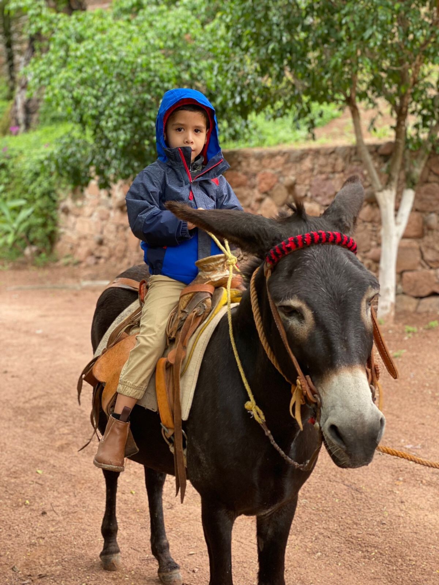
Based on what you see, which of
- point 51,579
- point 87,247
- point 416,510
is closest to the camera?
point 51,579

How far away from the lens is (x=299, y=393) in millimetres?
1948

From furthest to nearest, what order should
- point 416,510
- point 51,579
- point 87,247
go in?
1. point 87,247
2. point 416,510
3. point 51,579

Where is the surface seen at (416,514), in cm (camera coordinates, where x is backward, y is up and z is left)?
(-385, -147, -131)

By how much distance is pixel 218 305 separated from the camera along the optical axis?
106 inches

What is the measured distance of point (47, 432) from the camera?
17.4ft

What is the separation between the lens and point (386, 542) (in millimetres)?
3562

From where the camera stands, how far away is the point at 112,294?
3613 millimetres

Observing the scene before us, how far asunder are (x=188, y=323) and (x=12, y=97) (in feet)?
75.9

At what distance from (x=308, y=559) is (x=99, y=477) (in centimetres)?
184

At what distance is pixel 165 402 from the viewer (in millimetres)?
2566

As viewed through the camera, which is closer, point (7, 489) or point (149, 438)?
point (149, 438)

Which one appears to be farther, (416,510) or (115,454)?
(416,510)

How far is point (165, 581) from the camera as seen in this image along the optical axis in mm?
3295

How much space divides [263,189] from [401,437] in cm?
569

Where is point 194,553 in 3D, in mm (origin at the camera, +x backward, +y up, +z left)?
(-3596, -1611, 155)

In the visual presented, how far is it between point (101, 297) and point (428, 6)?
6920mm

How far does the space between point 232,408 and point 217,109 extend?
7.98m

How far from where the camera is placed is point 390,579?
3.20 m

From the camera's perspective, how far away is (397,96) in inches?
303

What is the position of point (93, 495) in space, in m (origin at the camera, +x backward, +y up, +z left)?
(-4.25, -1.48, 0.92)

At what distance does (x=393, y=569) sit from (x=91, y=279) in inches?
396

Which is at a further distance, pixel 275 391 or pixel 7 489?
pixel 7 489
